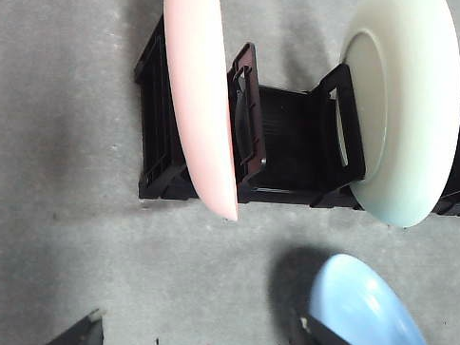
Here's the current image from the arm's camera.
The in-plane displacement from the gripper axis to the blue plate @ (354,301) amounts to 15 cm right and 14 cm down.
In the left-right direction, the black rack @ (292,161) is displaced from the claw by 9 cm right.
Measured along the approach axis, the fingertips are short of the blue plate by 25 cm.
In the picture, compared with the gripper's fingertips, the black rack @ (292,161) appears higher.
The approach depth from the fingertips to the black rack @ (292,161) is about 30 cm.
